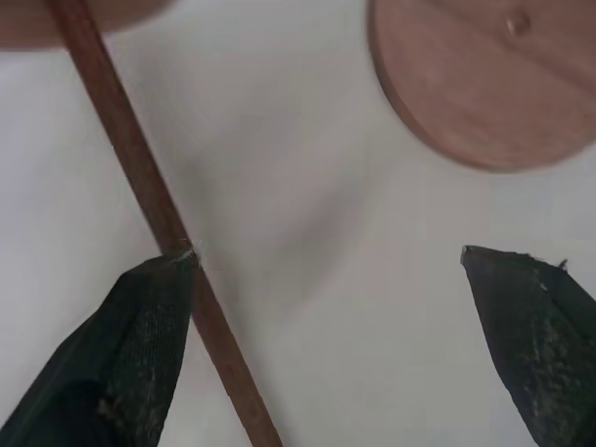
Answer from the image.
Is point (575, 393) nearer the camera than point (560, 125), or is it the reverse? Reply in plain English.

I'd say point (575, 393).

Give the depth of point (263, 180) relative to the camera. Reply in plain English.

That's 18.3 cm.

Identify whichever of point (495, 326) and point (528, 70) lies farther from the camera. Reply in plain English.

Point (528, 70) is the more distant one.

